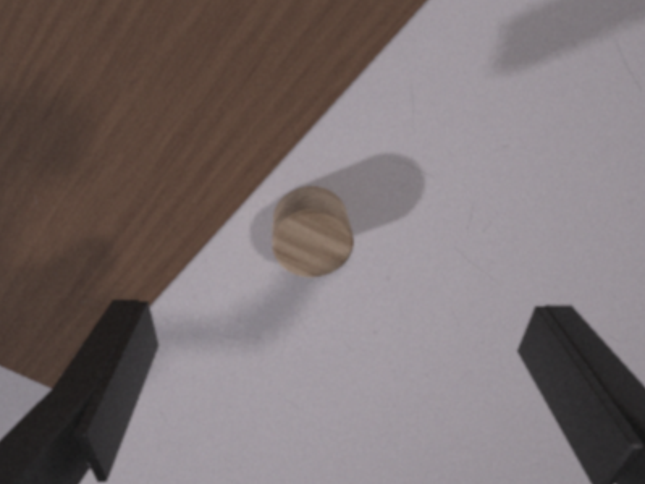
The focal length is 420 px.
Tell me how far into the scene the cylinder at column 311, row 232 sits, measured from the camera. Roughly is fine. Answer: 17 cm.
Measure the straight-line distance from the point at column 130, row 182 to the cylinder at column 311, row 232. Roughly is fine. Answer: 8 cm.
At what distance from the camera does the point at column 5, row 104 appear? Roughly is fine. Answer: 15 cm.
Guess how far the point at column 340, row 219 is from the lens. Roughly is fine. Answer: 17 cm.
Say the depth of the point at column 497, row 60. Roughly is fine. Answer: 16 cm.
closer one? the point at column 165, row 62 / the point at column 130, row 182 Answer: The point at column 165, row 62.
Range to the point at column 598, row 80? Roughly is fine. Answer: 17 cm.
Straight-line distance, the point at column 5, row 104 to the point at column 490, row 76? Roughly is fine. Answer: 19 cm.
